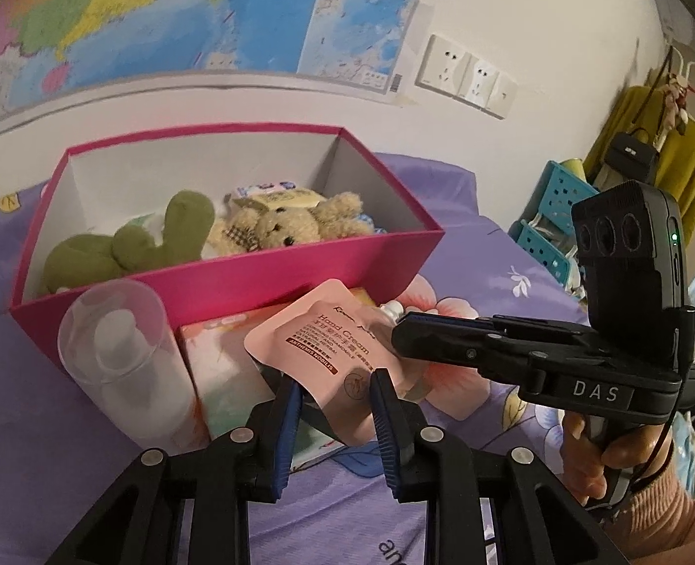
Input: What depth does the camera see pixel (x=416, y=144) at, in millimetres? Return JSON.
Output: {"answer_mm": 451}
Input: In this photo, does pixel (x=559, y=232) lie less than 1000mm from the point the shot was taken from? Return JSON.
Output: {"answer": true}
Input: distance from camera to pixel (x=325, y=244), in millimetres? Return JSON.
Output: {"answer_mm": 166}
